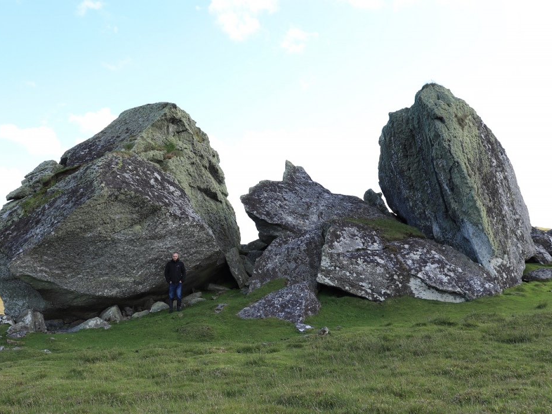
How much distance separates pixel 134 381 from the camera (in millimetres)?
13131

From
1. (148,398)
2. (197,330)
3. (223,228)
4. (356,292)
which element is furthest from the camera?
(223,228)

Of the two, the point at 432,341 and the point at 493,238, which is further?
the point at 493,238

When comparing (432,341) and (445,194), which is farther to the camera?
(445,194)

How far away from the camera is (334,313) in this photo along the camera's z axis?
22531mm

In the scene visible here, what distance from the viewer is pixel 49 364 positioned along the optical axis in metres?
16.2

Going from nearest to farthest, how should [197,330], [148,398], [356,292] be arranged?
[148,398]
[197,330]
[356,292]

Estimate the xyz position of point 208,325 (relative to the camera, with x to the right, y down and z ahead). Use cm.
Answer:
(-292, 515, 2063)

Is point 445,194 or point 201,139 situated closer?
point 445,194

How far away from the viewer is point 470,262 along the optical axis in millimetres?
26343

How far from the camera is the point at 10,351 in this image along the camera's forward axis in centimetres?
1879

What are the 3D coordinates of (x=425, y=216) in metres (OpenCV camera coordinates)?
(9.08, 0.58, 29.94)

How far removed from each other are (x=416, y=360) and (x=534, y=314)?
874 cm

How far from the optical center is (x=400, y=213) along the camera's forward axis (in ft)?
109

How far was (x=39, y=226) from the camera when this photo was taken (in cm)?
2315

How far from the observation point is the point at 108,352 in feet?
55.7

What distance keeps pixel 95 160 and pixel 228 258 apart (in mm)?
9387

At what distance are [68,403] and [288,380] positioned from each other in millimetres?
5489

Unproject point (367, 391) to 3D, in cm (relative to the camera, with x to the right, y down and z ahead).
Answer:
(208, 423, 1115)

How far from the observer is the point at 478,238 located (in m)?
26.8

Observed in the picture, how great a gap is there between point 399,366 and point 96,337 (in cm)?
1394

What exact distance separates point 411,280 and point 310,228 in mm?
8731

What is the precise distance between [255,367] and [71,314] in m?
15.2
